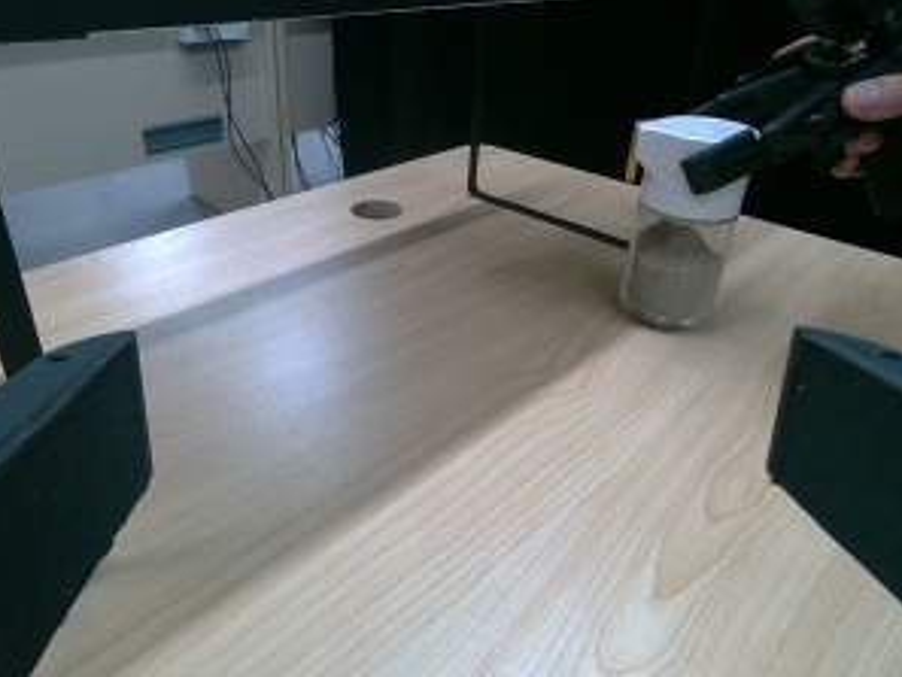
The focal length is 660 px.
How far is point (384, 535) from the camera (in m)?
0.34
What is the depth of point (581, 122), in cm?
121.2
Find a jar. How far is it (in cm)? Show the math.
Pixel: (675, 229)
Edges: (634, 219), (737, 227)
Apparent span = √((737 - 634)² + (227 - 219)²) = 103 px
Actual span ≈ 7.5 cm
Distance = focal length × actual span / apparent span = 660 × 7.5 / 103 = 48.1 cm
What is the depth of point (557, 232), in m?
0.69
